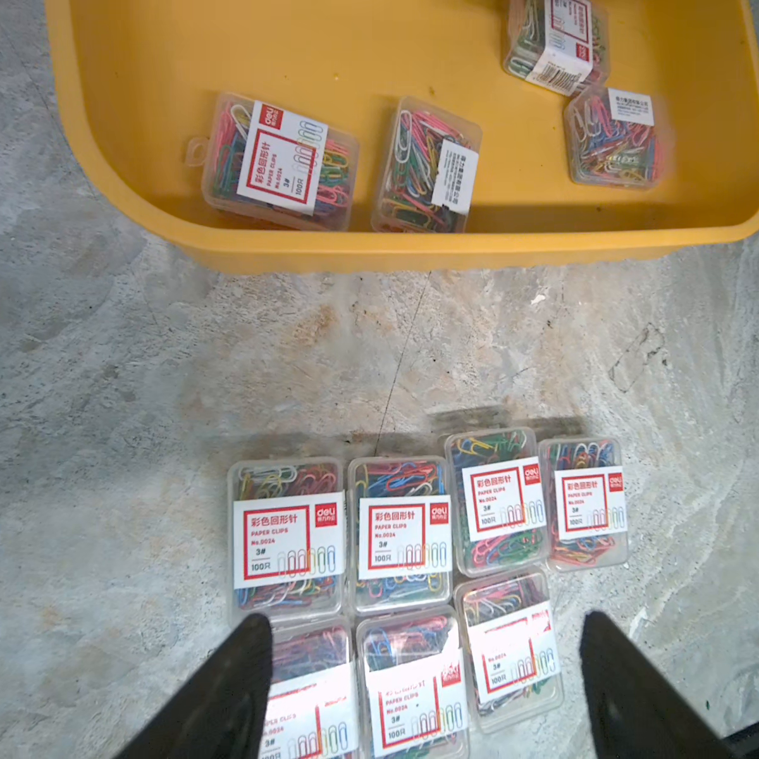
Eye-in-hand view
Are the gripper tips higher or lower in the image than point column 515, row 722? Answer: The gripper tips are higher in the image.
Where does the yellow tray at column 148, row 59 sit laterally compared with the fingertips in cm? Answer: Roughly 13.9cm left.
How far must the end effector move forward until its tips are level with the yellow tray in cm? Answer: Around 19.9cm forward.
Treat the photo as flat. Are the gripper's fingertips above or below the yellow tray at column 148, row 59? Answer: In the photo, the gripper's fingertips are below the yellow tray at column 148, row 59.
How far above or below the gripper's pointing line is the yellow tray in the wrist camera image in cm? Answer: 13.0cm up.
